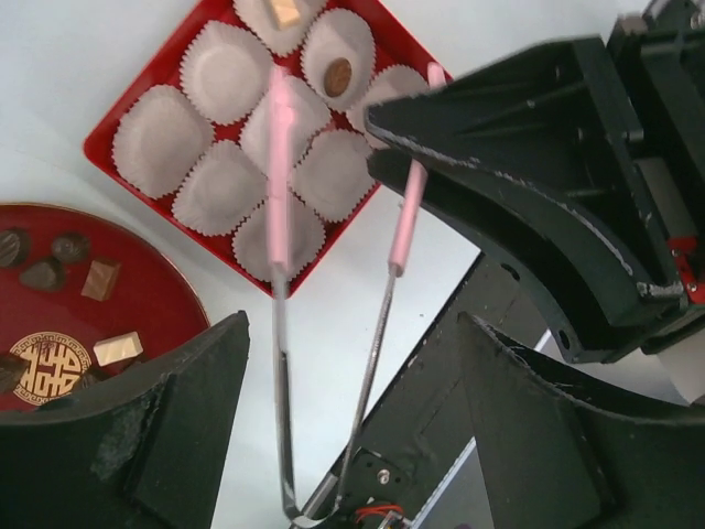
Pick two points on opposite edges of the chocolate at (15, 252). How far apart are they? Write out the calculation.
Physical span ~ 3.2 cm
Edge pixels: (15, 228), (15, 266)
Span in pixels = 266 - 228 = 38 px
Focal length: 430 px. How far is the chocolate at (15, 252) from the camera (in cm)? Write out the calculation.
Distance from the camera = focal length * physical span / span in pixels = 430 * 3.2 / 38 = 36.2 cm
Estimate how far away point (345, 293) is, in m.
0.44
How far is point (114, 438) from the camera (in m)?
0.07
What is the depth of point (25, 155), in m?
0.36
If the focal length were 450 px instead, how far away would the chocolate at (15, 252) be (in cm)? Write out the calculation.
Distance from the camera = focal length * physical span / span in pixels = 450 * 3.2 / 38 = 37.9 cm
